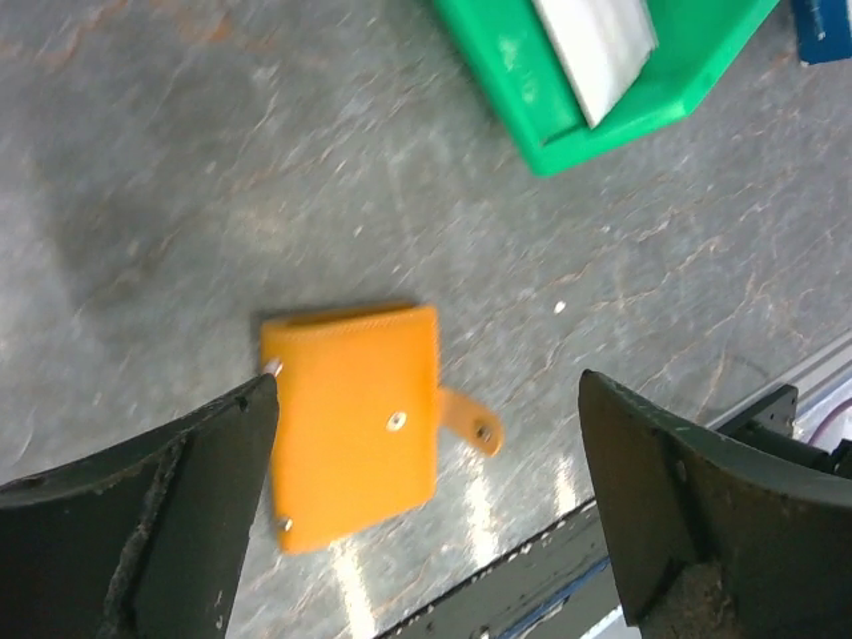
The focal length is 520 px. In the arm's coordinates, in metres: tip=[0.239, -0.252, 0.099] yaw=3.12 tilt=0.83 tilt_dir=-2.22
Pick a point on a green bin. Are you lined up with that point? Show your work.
Green bin: pixel (501, 36)
Spot straight below the gripper: (325, 334)
Error right in the picture: about 0.067 m
Error up in the picture: about 0.114 m
Picture right, in the arm's axes = (cos(yaw), sin(yaw)) = (cos(3.12), sin(3.12)) = (-1.000, 0.022)
Picture up, in the arm's axes = (-sin(yaw), cos(yaw)) = (-0.022, -1.000)
Move = error right * picture right + error up * picture up = 0.067 * (-1.000, 0.022) + 0.114 * (-0.022, -1.000) = (-0.070, -0.113) m
Goal = tip + move = (0.239, -0.252) + (-0.070, -0.113) = (0.169, -0.365) m
Distance to move = sqrt((-0.070)^2 + (-0.113)^2) = 0.133 m
Lined up (within 0.02 m)? 0.133 >= 0.02, so no
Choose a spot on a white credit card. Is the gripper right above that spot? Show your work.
White credit card: pixel (602, 39)
Spot straight below the gripper: (325, 334)
Error right in the picture: about 0.107 m
Error up in the picture: about 0.116 m
Picture right, in the arm's axes = (cos(yaw), sin(yaw)) = (cos(3.12), sin(3.12)) = (-1.000, 0.022)
Picture up, in the arm's axes = (-sin(yaw), cos(yaw)) = (-0.022, -1.000)
Move = error right * picture right + error up * picture up = 0.107 * (-1.000, 0.022) + 0.116 * (-0.022, -1.000) = (-0.110, -0.114) m
Goal = tip + move = (0.239, -0.252) + (-0.110, -0.114) = (0.129, -0.366) m
Distance to move = sqrt((-0.110)^2 + (-0.114)^2) = 0.158 m
Lined up (within 0.02 m)? 0.158 >= 0.02, so no
